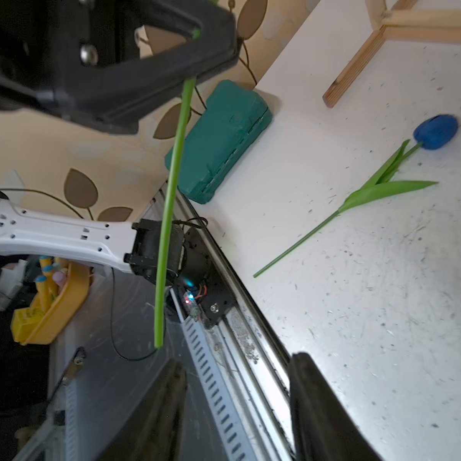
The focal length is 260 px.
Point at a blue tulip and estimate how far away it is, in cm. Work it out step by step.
Location: (435, 131)
Edge pixels: (428, 119), (447, 142)
Size in the image = √((447 - 428)² + (142 - 119)²) = 30 px
True size ≈ 3.3 cm
Distance from the camera = focal length · true size / size in the image = 260 · 3.3 / 30 = 28.6 cm
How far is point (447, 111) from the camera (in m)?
0.325
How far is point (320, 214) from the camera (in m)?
0.384
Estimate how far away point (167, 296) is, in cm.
49.4
